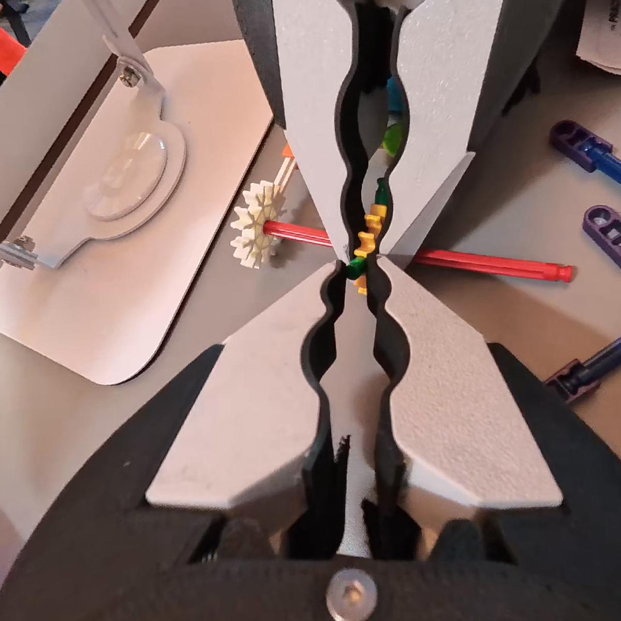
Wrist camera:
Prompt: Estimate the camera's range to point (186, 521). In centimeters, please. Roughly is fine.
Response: about 6 centimeters

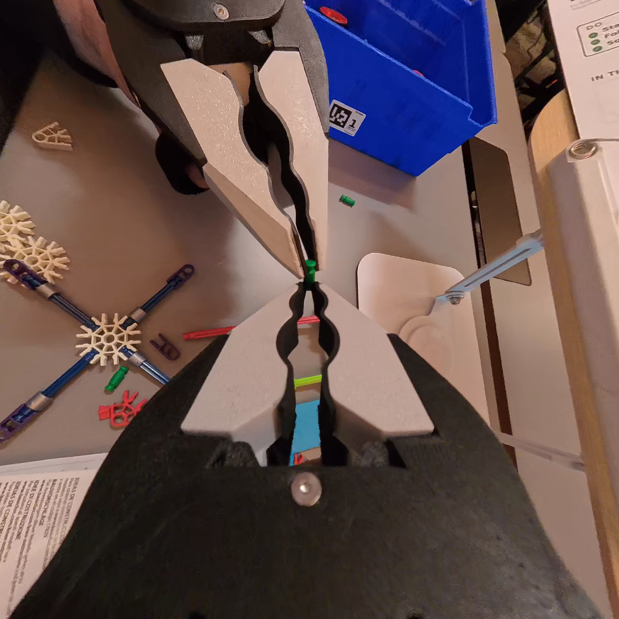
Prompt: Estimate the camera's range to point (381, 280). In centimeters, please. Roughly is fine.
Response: about 29 centimeters

